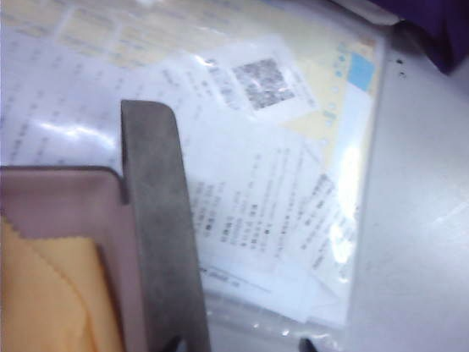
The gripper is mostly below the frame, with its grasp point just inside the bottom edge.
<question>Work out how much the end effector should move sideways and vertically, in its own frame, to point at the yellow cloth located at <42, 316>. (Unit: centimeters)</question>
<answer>8.3 to the left; 3.7 down</answer>
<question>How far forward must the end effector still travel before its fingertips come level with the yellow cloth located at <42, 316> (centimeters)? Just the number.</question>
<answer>4.2</answer>
